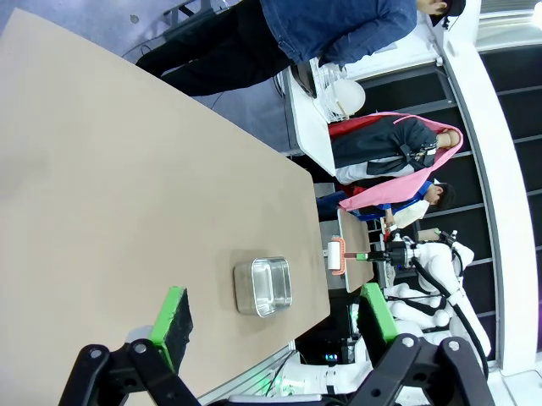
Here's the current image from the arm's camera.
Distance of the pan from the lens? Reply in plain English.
Around 67.2 cm.
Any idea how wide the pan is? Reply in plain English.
I'd put it at 12.9 cm.
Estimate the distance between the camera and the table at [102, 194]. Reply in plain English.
I'd say 38.9 cm.
